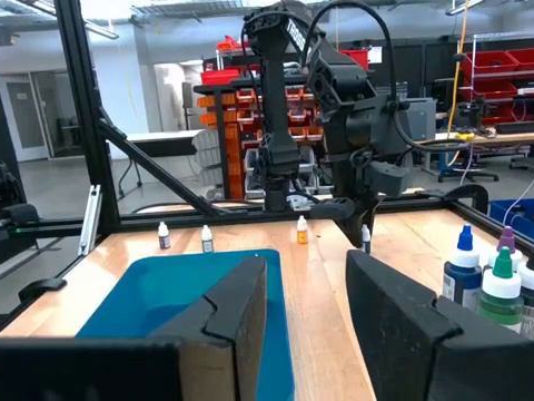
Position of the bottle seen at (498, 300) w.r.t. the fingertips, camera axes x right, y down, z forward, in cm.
(17.6, 6.3, 18.4)

